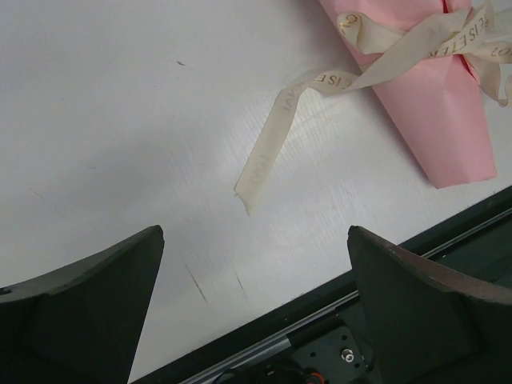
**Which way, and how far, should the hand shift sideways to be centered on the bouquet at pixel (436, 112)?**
0.165m to the right

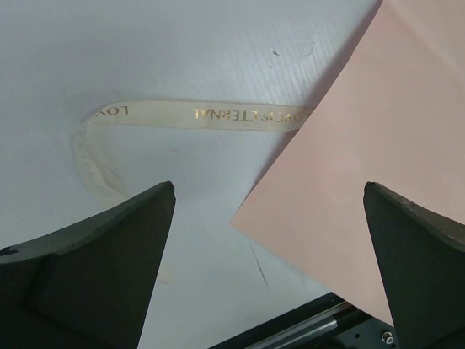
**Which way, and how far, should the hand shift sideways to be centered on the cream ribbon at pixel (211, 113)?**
0.052m to the left

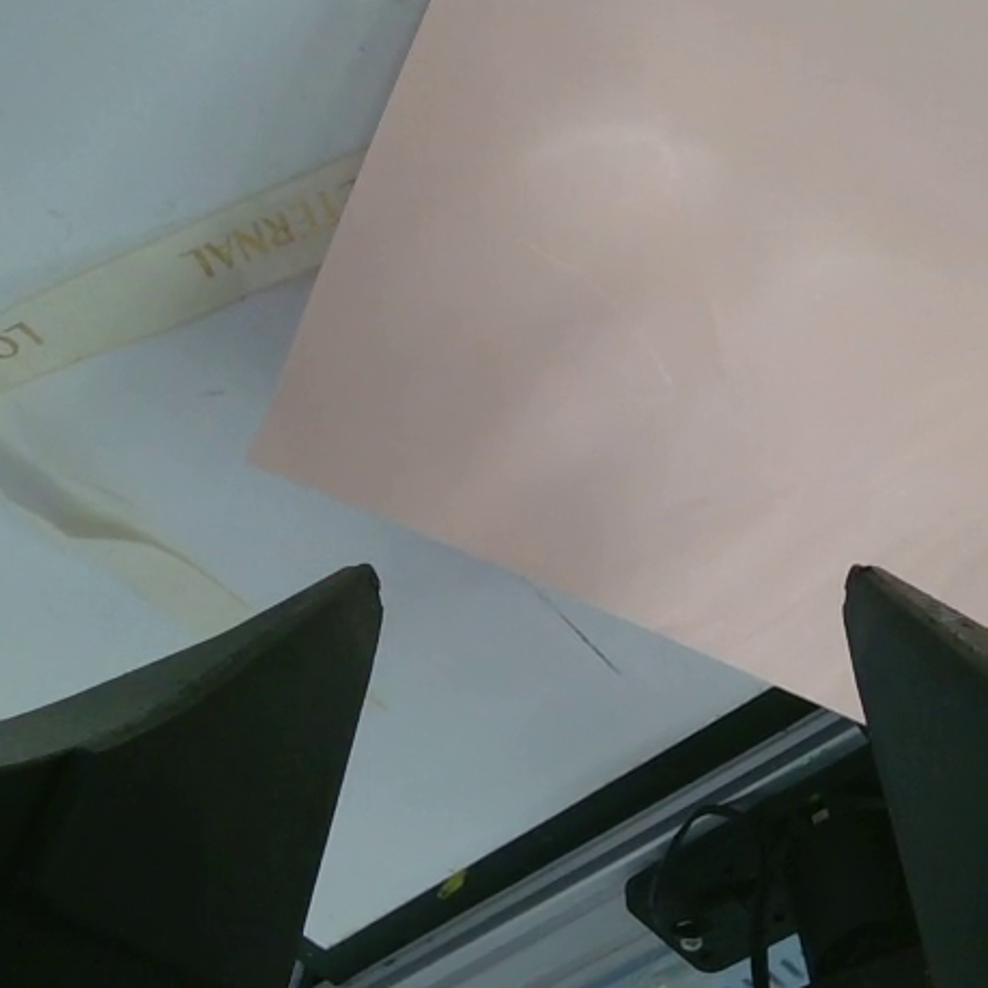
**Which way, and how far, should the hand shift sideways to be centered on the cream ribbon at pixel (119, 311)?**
0.146m to the left

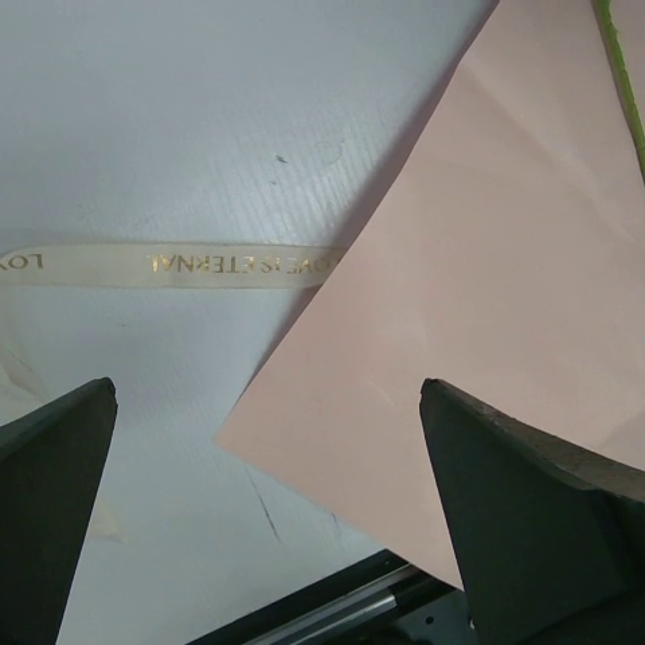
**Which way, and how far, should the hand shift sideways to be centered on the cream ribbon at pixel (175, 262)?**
0.051m to the left

